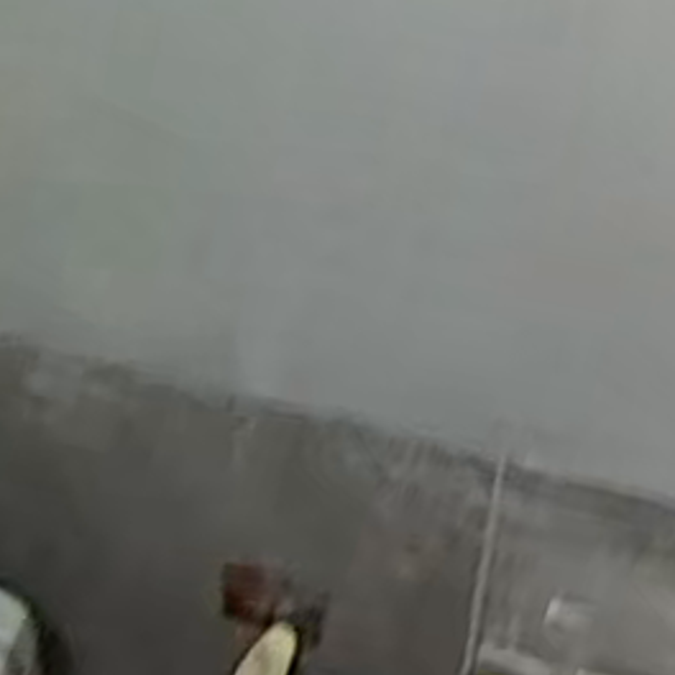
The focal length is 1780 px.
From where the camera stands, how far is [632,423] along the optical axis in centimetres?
73.0

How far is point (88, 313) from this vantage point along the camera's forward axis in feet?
2.555

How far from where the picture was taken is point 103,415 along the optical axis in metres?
0.860

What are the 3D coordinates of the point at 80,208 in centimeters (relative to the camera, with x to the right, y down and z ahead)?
(-10.8, -5.4, 74.1)

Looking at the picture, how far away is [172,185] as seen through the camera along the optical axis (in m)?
0.705

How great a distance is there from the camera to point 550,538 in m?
0.806

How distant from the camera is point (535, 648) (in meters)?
0.884

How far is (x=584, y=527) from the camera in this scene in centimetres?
79.1

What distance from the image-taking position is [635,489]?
748 mm

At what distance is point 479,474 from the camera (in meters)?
0.771
